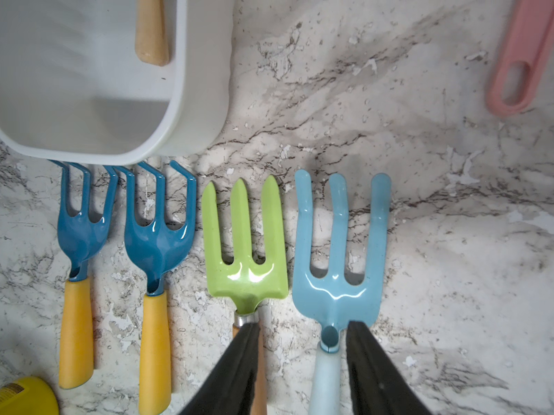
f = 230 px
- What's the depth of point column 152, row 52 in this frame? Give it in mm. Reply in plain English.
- The distance between the lens and point column 152, row 52 is 180 millimeters.
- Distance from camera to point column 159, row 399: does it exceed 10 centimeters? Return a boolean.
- true
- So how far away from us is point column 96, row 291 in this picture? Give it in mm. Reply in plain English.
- Point column 96, row 291 sits 253 millimeters from the camera.
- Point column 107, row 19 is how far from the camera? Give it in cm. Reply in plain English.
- The distance between the lens and point column 107, row 19 is 21.4 centimeters.
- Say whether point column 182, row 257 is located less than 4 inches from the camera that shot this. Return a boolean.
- false
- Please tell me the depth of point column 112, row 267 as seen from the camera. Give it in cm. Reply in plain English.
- In camera coordinates, point column 112, row 267 has a depth of 24.3 centimeters.
